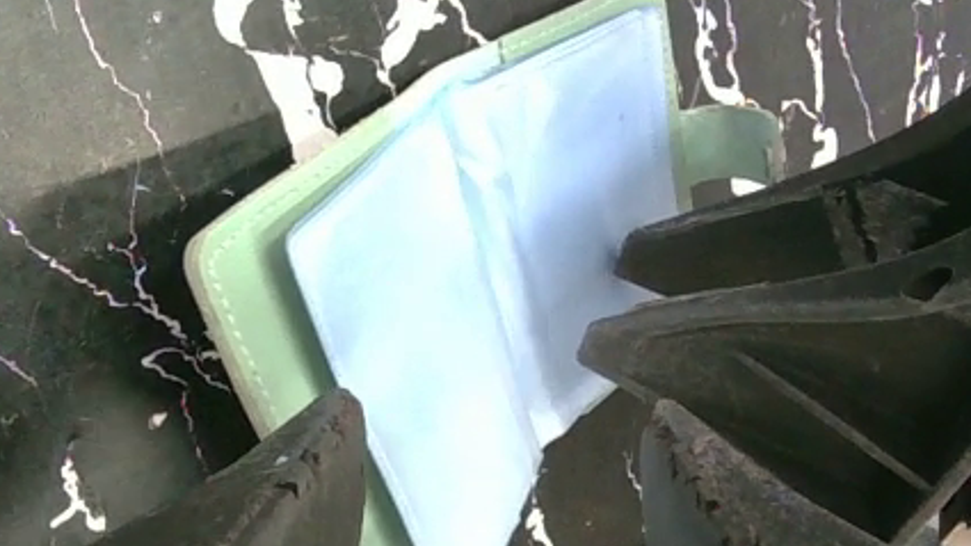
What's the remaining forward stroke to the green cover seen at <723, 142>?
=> around 5.0 inches
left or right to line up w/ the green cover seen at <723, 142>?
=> right
